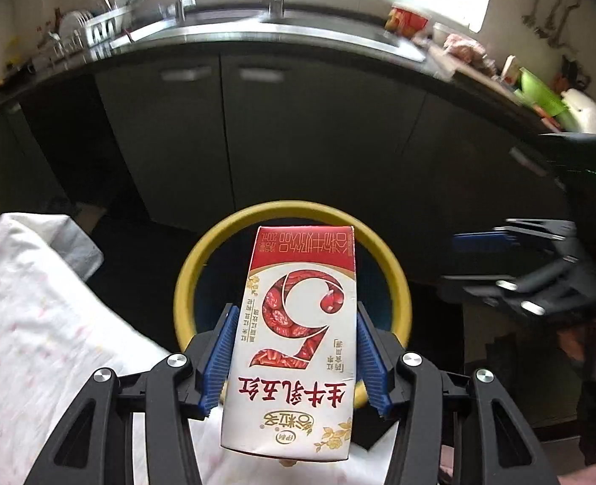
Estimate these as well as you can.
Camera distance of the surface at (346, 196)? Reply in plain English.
About 65.0 cm.
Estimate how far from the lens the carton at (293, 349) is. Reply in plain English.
I'd say 9.7 cm.
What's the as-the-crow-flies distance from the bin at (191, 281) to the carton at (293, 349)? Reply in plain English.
17.2 cm
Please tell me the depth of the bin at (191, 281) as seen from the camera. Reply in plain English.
About 23.6 cm.
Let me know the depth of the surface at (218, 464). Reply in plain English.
I'd say 11.7 cm.
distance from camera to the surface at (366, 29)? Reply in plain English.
The depth is 57.8 cm.
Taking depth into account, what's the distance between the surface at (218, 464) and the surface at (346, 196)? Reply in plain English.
Just about 61.8 cm.
